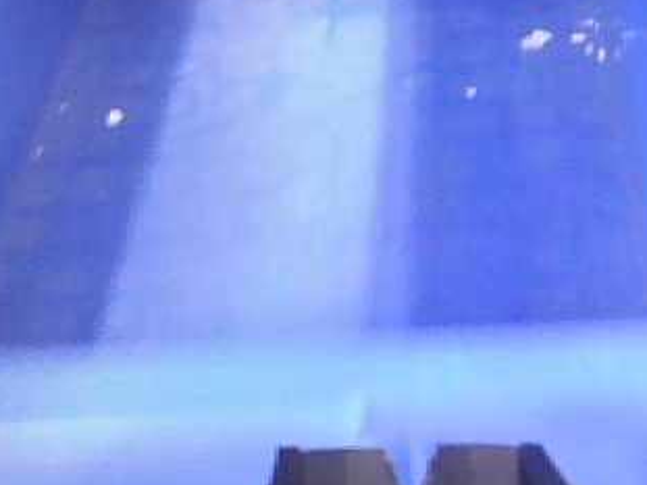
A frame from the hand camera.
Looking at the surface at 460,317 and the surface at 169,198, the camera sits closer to the surface at 460,317.
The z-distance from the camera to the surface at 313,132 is 21.0 in.
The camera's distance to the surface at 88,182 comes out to 21.0 in.
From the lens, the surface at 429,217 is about 18.8 in away.
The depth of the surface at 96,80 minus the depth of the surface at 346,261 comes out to 4.9 in.
